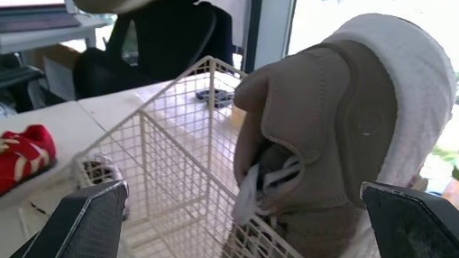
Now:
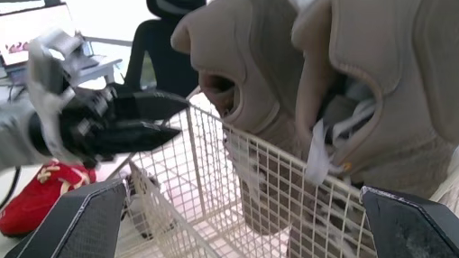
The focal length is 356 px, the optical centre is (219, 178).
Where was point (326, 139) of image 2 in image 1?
[258, 184]
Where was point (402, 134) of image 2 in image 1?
[319, 196]
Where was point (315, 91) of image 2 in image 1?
[254, 140]
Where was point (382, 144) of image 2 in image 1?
[302, 200]
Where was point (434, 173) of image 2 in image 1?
[344, 229]
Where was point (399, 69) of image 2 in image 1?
[320, 144]
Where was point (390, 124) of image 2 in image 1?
[309, 186]
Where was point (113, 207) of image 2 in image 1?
on the gripper
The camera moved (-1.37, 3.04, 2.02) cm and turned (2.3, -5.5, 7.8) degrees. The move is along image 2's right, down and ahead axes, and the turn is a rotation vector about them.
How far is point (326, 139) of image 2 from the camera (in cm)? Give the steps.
Match in image 1: (258, 184)
Lens distortion: small
Corrected for the turn = (258, 184) rotated by (-2.3, 5.5, -7.8) degrees = (294, 191)
Disparity in y = 191 - 139 = 52 px
Pixels from centre = 191 - 178 = 13 px
Depth = (focal length * move down - pixels from centre * move ahead) / disparity = (356 * 3.04 - 13 * 2.02) / 52 = (1082.24 - 26.26) / 52 = 1055.98 / 52 = 20.3 cm
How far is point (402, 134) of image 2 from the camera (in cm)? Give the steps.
Match in image 1: (319, 196)
Lens distortion: small
Corrected for the turn = (319, 196) rotated by (-2.3, 5.5, -7.8) degrees = (360, 195)
Disparity in y = 195 - 134 = 61 px
Pixels from centre = 195 - 178 = 17 px
Depth = (focal length * move down - pixels from centre * move ahead) / disparity = (356 * 3.04 - 17 * 2.02) / 61 = (1082.24 - 34.34) / 61 = 1047.9 / 61 = 17.2 cm
